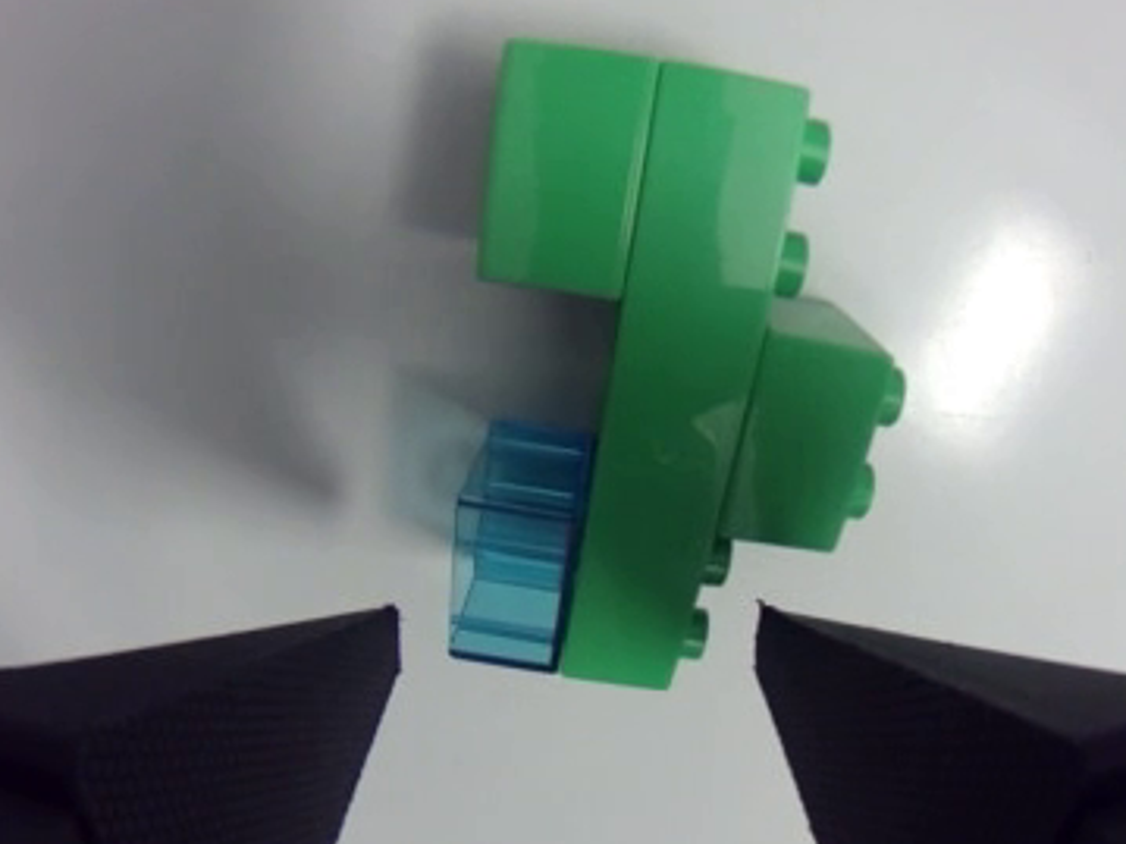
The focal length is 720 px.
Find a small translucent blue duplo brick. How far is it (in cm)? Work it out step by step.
Pixel: (522, 509)
Opposite edges: (497, 663), (533, 427)
Size in pixels = sqrt((533 - 497)^2 + (663 - 427)^2) = 239 px
Real size ≈ 3.8 cm
Depth = focal length * real size / size in pixels = 720 * 3.8 / 239 = 11.4 cm
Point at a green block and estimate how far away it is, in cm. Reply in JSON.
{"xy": [826, 378], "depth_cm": 9.0}
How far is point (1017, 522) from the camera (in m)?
0.133
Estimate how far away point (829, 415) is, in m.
0.092
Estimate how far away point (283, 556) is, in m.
0.148
